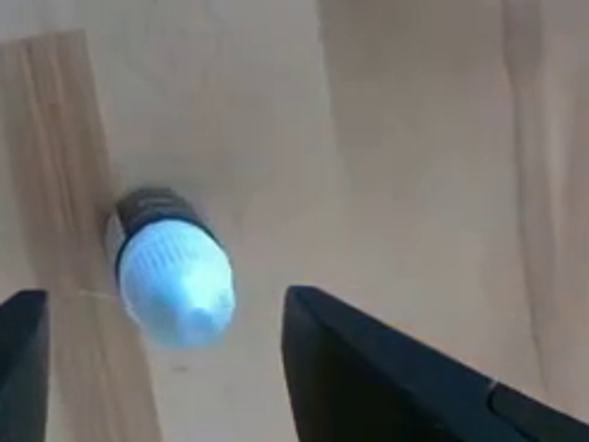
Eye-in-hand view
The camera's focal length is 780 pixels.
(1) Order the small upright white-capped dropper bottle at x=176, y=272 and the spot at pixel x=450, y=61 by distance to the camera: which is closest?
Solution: The small upright white-capped dropper bottle at x=176, y=272
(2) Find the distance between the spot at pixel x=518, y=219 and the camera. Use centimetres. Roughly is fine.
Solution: Roughly 17 centimetres
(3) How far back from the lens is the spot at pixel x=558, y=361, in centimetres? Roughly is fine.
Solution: Roughly 19 centimetres
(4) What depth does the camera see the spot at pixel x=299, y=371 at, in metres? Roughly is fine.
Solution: Roughly 0.11 metres
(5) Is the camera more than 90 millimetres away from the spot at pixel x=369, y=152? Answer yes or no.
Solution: Yes
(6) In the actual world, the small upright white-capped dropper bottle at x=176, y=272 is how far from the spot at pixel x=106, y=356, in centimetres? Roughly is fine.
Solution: Roughly 5 centimetres
